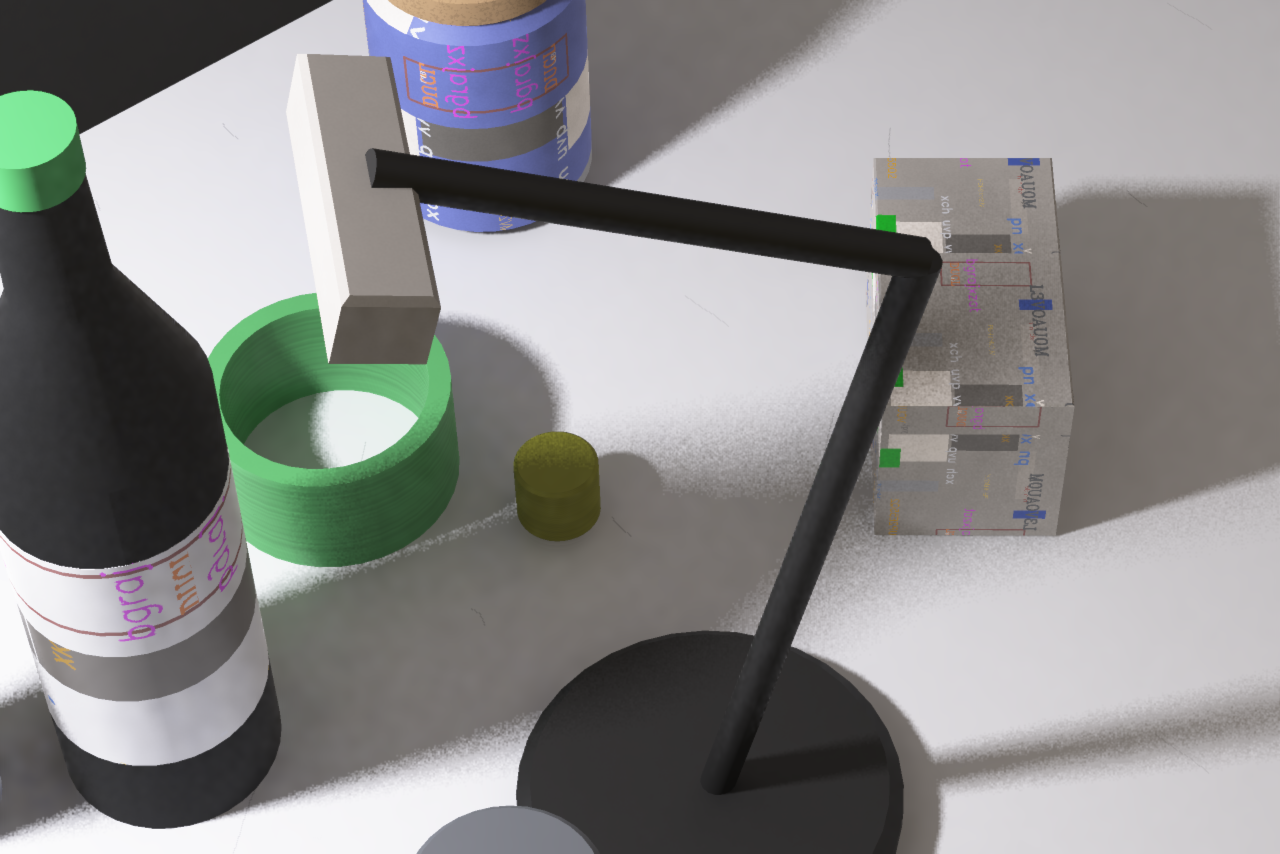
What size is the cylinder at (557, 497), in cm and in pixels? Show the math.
Actual size ≈ 4.0 cm
Edge pixels: (554, 431), (559, 540)
Size in pixels = √((559 − 554)² + (540 − 431)²) = 109 px
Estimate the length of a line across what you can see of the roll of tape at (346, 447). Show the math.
Actual size ≈ 10.3 cm
Edge pixels: (314, 293), (370, 560)
Size in pixels = √((370 − 314)² + (560 − 293)²) = 273 px
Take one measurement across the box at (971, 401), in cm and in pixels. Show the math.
Actual size ≈ 14.0 cm
Edge pixels: (970, 158), (973, 534)
Size in pixels = √((973 − 970)² + (534 − 158)²) = 376 px
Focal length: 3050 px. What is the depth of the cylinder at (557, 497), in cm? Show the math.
Distance = focal length × actual size ÷ size in pixels = 3050 × 4.0 ÷ 109 = 111.9 cm
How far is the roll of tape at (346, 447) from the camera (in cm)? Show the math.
Distance = focal length × actual size ÷ size in pixels = 3050 × 10.3 ÷ 273 = 115.1 cm
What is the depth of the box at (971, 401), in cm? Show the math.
Distance = focal length × actual size ÷ size in pixels = 3050 × 14.0 ÷ 376 = 113.6 cm
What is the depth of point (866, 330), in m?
1.178
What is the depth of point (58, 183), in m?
0.832
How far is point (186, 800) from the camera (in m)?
1.031
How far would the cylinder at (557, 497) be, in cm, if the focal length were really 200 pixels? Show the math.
Distance = focal length × actual size ÷ size in pixels = 200 × 4.0 ÷ 109 = 7.3 cm
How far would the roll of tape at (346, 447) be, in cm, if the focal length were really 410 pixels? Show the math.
Distance = focal length × actual size ÷ size in pixels = 410 × 10.3 ÷ 273 = 15.5 cm
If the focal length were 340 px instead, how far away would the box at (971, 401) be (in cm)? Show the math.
Distance = focal length × actual size ÷ size in pixels = 340 × 14.0 ÷ 376 = 12.7 cm
